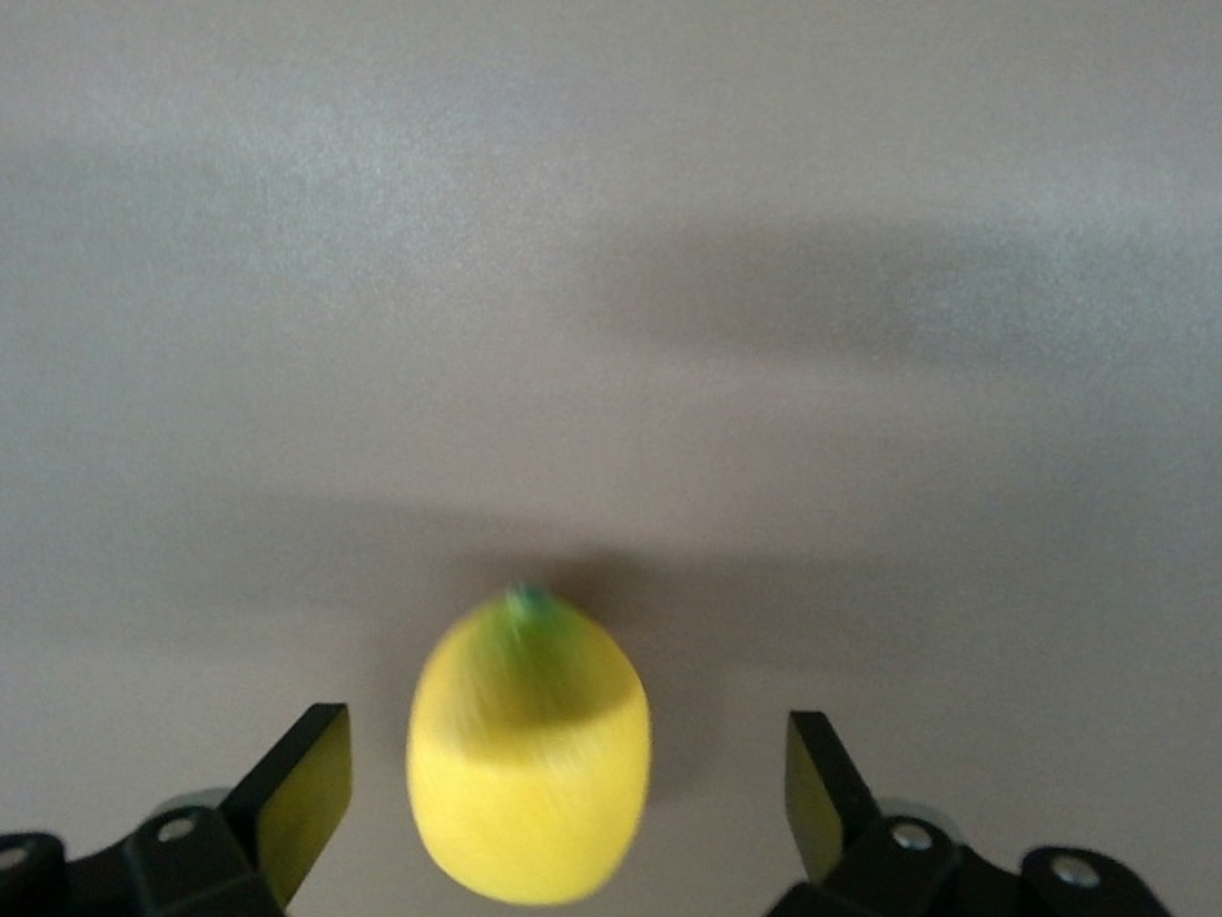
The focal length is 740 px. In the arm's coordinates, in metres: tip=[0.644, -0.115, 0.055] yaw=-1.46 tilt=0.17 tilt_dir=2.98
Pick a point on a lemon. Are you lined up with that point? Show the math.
Lemon: pixel (527, 734)
Spot straight below the gripper: (570, 746)
Error right in the picture ≈ -0.008 m
Error up in the picture ≈ 0.006 m
Picture right, in the arm's axes = (cos(yaw), sin(yaw)) = (cos(-1.46), sin(-1.46)) = (0.111, -0.994)
Picture up, in the arm's axes = (-sin(yaw), cos(yaw)) = (0.994, 0.111)
Move = error right × picture right + error up × picture up = -0.008 × (0.111, -0.994) + 0.006 × (0.994, 0.111) = (0.005, 0.009) m
Goal = tip + move = (0.644, -0.115) + (0.005, 0.009) = (0.649, -0.106) m
Length of the move = √(0.005² + 0.009²) = 0.010 m
Lined up (within 0.02 m)? 0.010 < 0.02, so yes
